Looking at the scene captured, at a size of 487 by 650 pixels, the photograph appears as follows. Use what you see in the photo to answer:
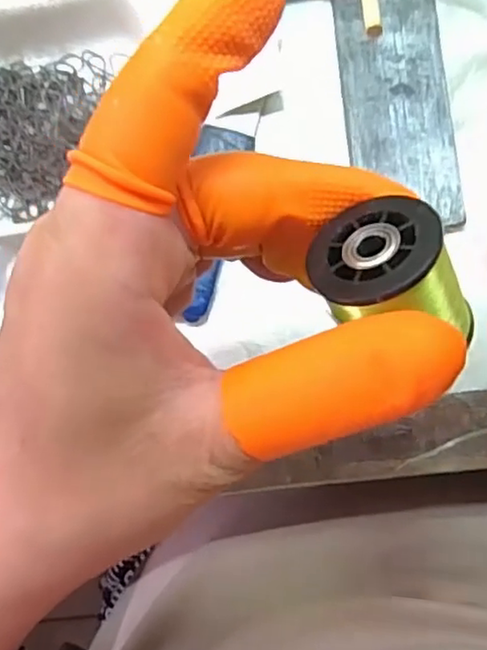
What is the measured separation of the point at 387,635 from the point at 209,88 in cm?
18.5

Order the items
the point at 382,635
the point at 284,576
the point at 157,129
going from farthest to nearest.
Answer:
the point at 284,576
the point at 382,635
the point at 157,129

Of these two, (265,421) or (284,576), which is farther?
(284,576)

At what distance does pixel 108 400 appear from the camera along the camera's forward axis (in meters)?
0.12

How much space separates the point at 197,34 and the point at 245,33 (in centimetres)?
1.0

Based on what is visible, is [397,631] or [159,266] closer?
[159,266]

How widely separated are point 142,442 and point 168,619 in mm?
177

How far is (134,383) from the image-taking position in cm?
11.9

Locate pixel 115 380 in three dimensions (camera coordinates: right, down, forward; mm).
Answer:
(-23, 10, 117)

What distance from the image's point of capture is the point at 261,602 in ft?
0.78

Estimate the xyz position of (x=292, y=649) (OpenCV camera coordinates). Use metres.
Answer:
(0.017, 0.111, 0.218)

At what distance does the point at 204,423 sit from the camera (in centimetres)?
12.4

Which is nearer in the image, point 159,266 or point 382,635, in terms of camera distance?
point 159,266

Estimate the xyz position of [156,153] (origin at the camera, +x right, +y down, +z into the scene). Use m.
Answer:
(-0.015, -0.030, 0.113)

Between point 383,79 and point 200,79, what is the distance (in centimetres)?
14.6

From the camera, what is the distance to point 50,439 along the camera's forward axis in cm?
12.0

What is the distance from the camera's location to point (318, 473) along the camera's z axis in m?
0.23

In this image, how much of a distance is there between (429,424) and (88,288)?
15.1cm

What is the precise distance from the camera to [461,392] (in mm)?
226

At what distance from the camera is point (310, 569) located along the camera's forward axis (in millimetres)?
241

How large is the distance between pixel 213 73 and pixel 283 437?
0.220 ft

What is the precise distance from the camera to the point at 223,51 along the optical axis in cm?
11.5

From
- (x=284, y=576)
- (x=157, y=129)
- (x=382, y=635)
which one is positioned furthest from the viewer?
(x=284, y=576)
